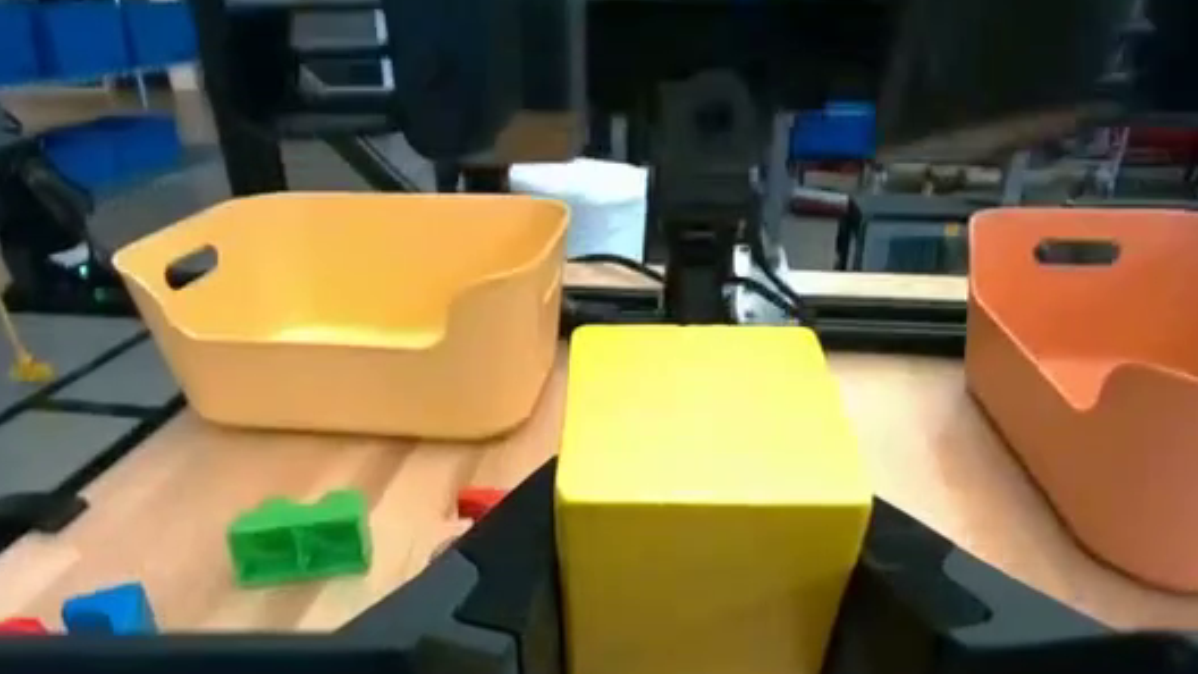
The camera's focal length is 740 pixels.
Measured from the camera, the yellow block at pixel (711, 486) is 72 mm away.
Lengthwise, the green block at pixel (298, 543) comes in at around 65 mm.
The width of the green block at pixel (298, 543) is 40 mm.
